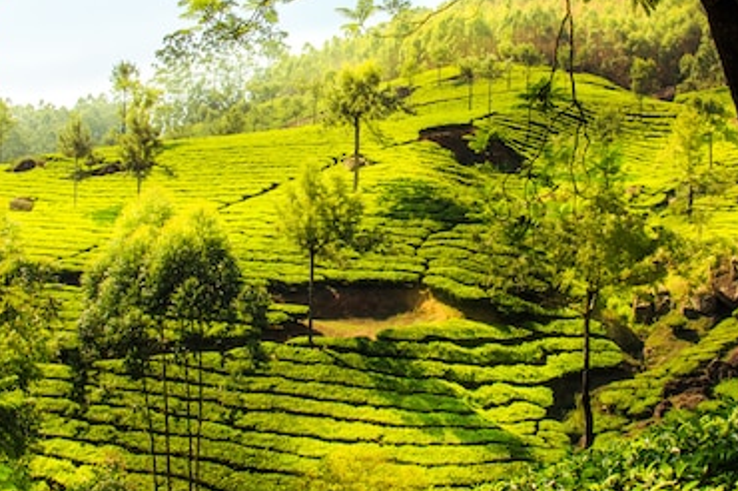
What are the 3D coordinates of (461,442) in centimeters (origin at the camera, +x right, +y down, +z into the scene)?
(256, 535, 2235)

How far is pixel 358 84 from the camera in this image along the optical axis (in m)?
40.3

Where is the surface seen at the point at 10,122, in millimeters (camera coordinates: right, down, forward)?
(-29505, -10205, 67524)

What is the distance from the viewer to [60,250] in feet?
116

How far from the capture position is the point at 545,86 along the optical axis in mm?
4177

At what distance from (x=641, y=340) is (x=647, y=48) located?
49.5 metres

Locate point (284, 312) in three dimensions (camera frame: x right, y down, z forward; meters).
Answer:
(-3.06, 2.40, 29.76)

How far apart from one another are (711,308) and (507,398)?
741 centimetres

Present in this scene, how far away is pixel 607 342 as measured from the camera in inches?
1038

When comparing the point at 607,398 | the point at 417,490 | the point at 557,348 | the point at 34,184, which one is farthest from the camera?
the point at 34,184

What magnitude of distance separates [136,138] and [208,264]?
20.4 metres

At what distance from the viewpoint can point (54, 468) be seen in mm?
19830

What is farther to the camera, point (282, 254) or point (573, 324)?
point (282, 254)

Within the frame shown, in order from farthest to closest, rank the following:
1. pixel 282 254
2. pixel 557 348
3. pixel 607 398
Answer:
pixel 282 254 > pixel 557 348 > pixel 607 398

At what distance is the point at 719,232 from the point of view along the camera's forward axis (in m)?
30.4

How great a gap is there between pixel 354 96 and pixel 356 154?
12.8 ft

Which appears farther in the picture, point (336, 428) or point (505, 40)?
point (505, 40)

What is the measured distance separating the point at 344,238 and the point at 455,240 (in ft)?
20.5

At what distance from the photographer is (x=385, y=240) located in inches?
1304

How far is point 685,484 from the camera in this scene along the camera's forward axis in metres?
2.89

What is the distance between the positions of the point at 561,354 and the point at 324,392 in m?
8.12

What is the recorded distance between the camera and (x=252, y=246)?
35.0m

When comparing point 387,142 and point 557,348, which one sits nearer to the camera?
point 557,348
